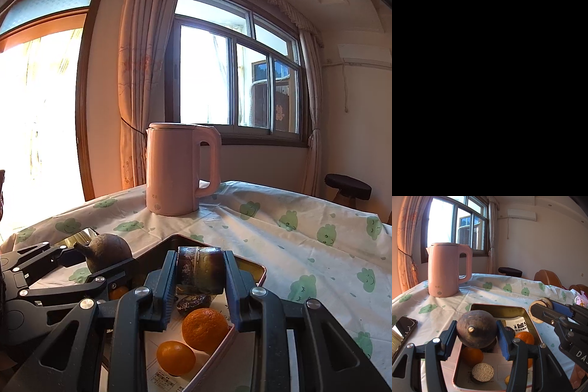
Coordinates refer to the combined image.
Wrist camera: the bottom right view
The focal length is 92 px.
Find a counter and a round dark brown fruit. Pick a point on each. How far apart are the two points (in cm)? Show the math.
Counter: at (449, 304), depth ≈ 30.9 cm
Round dark brown fruit: at (477, 331), depth ≈ 8.7 cm
Difference in the image plane ≈ 9.6 cm
Depth difference = 30.9 - 8.7 = 22.2 cm
Distance = sqrt(difference in the image plane^2 + depth difference^2) = sqrt(9.6^2 + 22.2^2) = 24.2 cm
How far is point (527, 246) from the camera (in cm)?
186.9
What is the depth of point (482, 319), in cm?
9.4
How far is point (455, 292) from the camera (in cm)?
38.3
